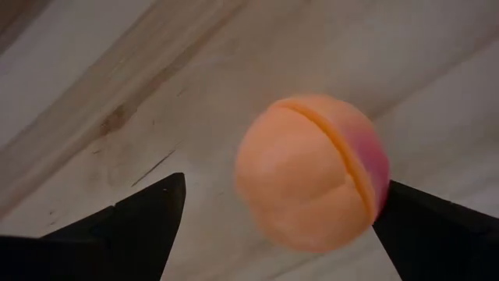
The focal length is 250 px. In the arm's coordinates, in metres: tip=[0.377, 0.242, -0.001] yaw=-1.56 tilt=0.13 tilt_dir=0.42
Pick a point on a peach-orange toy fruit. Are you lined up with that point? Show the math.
Peach-orange toy fruit: at (313, 178)
Going straight down, the gripper lands at: (274, 187)
Offset right in the image ≈ 0.011 m
Offset up in the image ≈ 0.015 m
Image right, in the arm's axes = (cos(yaw), sin(yaw)) = (cos(-1.56), sin(-1.56)) = (0.011, -1.000)
Image up, in the arm's axes = (-sin(yaw), cos(yaw)) = (1.000, 0.011)
Move = offset right × image right + offset up × image up = 0.011 × (0.011, -1.000) + 0.015 × (1.000, 0.011) = (0.015, -0.011) m
Target = tip + move = (0.377, 0.242) + (0.015, -0.011) = (0.392, 0.231) m
Length of the move = √(0.015² + (-0.011)²) = 0.019 m
Lined up (within 0.02 m)? 0.019 < 0.02, so yes
